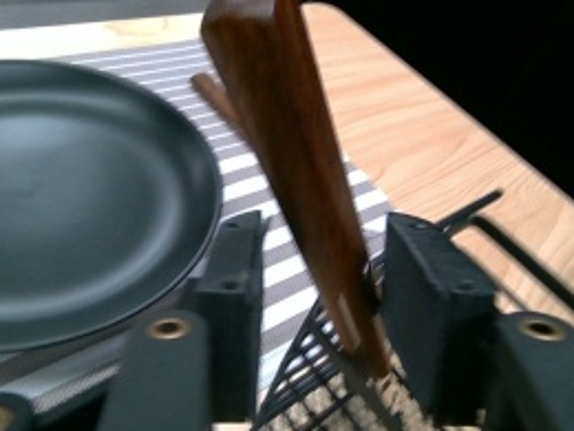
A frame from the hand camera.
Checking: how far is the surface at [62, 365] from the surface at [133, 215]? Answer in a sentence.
It comes to 9.2 cm.
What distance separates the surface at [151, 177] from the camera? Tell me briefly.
29.8 cm or so.
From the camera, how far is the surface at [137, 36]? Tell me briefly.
Approximately 42.0 cm.
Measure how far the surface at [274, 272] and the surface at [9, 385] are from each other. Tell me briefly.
Straight line: 14.6 cm.
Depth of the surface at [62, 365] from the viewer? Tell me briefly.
Somewhere near 21.8 cm.
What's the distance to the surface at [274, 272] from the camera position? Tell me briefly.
About 28.7 cm.
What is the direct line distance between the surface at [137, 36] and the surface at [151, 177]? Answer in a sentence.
They're about 18.7 cm apart.
